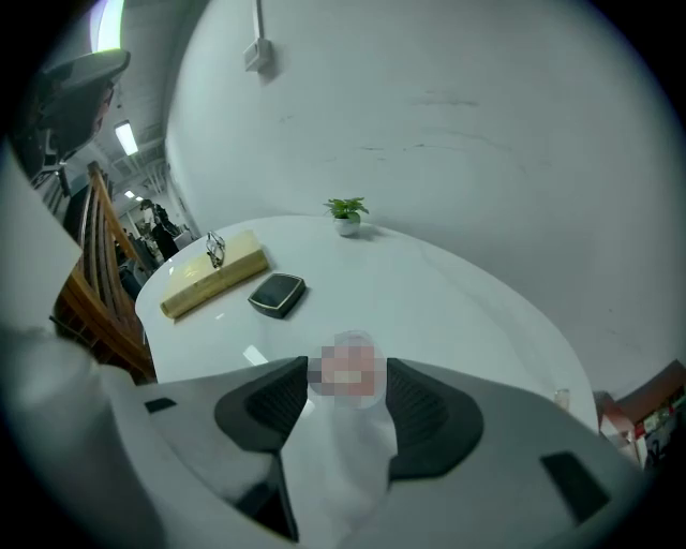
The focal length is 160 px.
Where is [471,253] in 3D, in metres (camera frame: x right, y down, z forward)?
(0.272, -0.054, 0.293)

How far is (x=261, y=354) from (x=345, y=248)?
24.0cm

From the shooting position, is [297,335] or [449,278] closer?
[297,335]

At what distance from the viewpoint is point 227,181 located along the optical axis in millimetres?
741

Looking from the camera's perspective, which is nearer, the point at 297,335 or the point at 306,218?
the point at 297,335

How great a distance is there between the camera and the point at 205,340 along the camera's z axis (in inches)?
7.36

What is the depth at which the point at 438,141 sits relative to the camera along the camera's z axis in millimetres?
215

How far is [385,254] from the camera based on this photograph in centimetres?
29.0

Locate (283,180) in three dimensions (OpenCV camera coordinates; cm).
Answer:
(-21.3, -34.4, 49.8)

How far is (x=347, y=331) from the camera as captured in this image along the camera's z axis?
0.18m

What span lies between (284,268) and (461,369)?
1.008 feet

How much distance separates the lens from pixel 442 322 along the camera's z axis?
170 millimetres

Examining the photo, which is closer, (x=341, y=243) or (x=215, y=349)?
(x=215, y=349)

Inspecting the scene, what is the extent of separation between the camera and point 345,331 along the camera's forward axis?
0.594ft

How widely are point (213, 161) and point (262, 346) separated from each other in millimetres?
1216

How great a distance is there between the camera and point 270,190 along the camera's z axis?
1.857 feet

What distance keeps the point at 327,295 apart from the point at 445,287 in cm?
17.0

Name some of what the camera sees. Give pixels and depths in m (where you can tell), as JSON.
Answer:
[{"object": "gold box", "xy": [215, 278], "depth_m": 0.249}, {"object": "black compact", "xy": [277, 295], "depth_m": 0.213}, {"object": "white makeup tube", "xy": [347, 370]}, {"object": "counter", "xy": [461, 312], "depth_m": 0.173}]
